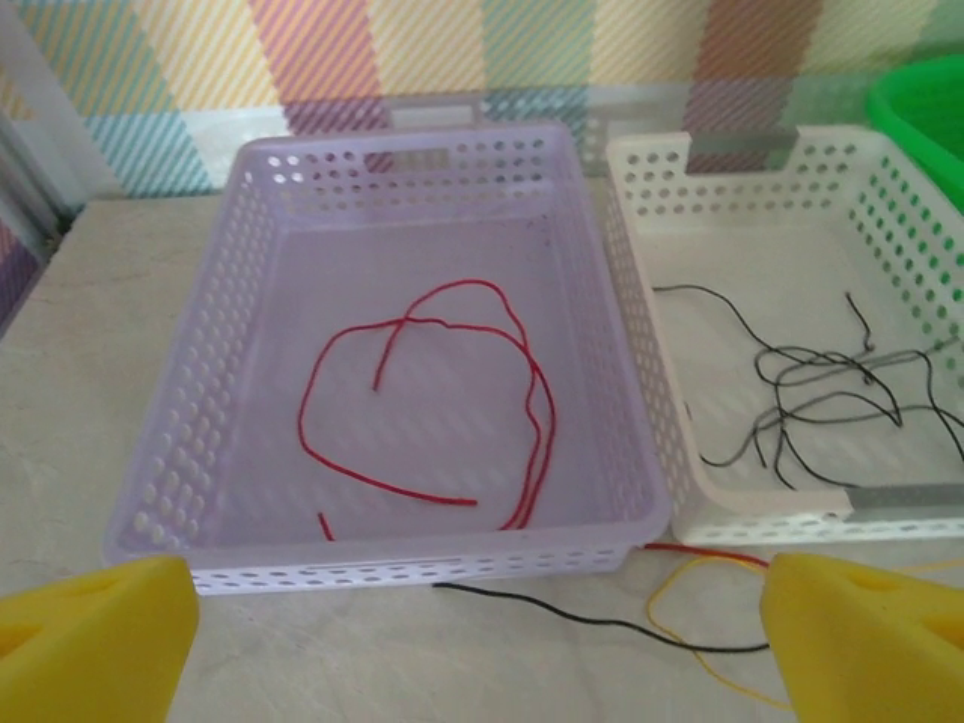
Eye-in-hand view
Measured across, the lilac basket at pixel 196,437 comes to 24.9 centimeters.
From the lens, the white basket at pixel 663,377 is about 31.0 centimeters away.
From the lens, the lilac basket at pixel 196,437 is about 34.0 centimeters away.
